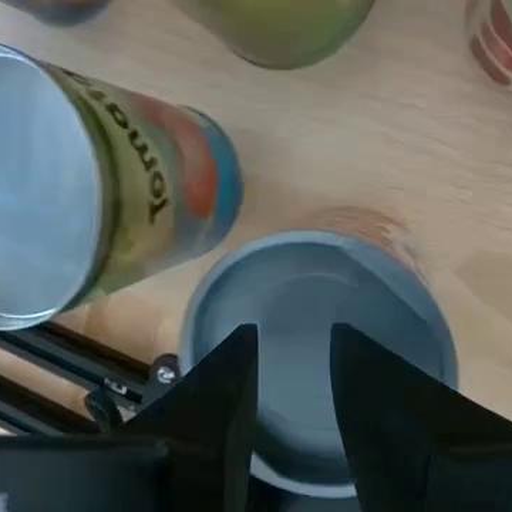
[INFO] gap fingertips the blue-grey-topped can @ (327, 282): 20 millimetres.
